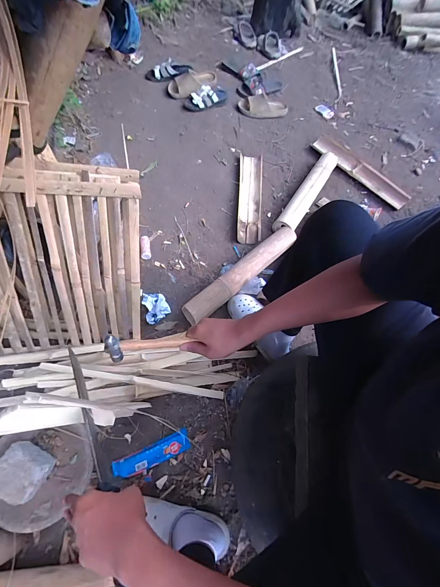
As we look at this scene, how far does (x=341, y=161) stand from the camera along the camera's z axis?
50.26 inches

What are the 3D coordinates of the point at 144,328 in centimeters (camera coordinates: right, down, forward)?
(-24.8, 11.5, 89.9)

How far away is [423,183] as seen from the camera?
1.321 m

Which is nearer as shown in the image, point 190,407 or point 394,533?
point 394,533

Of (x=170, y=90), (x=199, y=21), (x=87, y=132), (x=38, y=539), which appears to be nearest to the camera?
(x=38, y=539)

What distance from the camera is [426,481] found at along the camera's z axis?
25.0 centimetres

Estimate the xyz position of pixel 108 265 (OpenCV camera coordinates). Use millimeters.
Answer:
(-297, -75, 731)

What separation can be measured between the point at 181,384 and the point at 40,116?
0.735 meters

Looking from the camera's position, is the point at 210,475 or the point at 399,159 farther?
the point at 399,159

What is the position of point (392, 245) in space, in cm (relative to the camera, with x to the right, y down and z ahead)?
(24.3, -6.8, 38.7)

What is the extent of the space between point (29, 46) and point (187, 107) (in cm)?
100.9

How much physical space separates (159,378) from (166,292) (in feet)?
1.001

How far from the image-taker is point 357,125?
1.496 meters

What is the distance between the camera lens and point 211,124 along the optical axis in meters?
1.336

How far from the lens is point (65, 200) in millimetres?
645

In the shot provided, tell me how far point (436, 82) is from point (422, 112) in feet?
1.251

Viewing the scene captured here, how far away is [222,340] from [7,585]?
709 mm

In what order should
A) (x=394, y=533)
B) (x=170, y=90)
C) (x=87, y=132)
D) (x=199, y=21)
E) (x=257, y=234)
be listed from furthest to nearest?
1. (x=199, y=21)
2. (x=170, y=90)
3. (x=87, y=132)
4. (x=257, y=234)
5. (x=394, y=533)

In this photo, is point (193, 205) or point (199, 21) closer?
point (193, 205)

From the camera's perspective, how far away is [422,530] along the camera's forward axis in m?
0.224

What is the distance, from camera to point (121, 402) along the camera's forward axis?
807 mm

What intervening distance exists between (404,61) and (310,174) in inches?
57.10

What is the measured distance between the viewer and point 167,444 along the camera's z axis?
0.763 m
